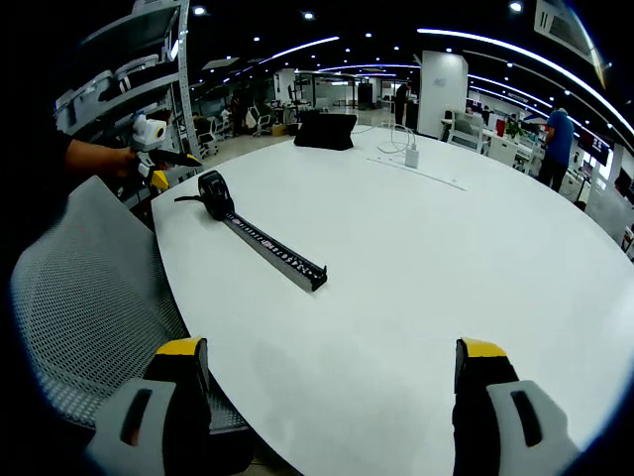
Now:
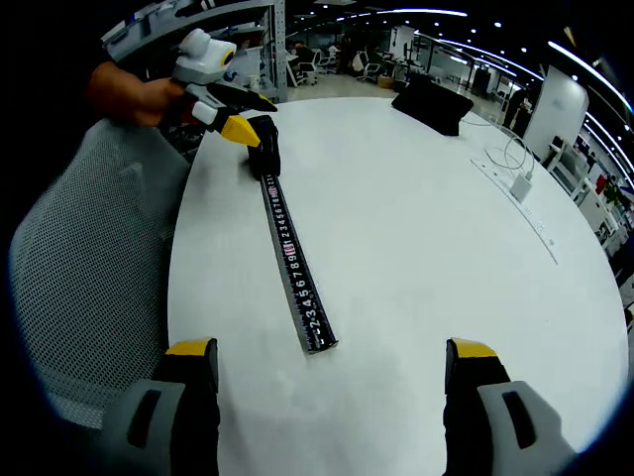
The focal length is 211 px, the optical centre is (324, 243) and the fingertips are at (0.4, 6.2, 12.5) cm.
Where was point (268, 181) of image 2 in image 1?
[229, 217]
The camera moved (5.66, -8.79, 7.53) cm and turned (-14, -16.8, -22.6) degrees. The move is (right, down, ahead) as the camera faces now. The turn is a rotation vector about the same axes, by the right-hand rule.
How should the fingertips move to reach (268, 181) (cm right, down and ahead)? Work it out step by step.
Same point in image 1: (229, 217)
Lens distortion: too large to triangulate
Depth by eye ≈ 27.6 cm
Right of the camera ≈ -7.8 cm
Down from the camera ≈ -8.5 cm
From the fingertips = (right, down, depth) - fingertips = (-7.8, -8.5, 27.6) - (0.4, 6.2, 12.5) = (-8.2, -14.7, 15.1) cm
If I closed now, would that point be between the fingertips? no
